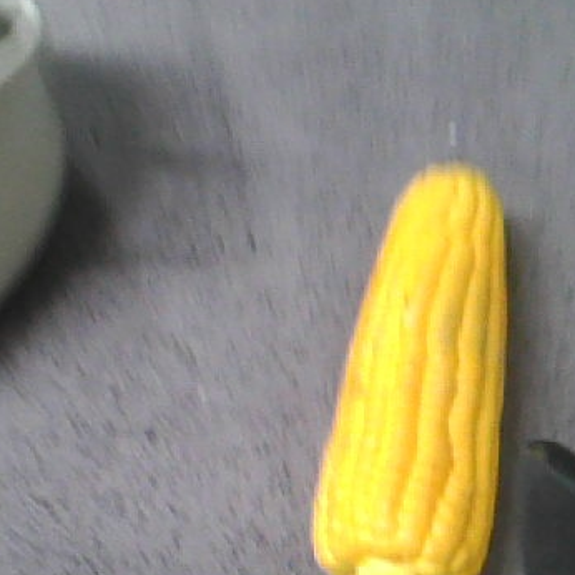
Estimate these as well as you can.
Looking down the gripper's axis, the fingertips are behind the corn at (404, 501) by eight centimetres.
To grasp the corn at (404, 501), the jaws have to slide right.
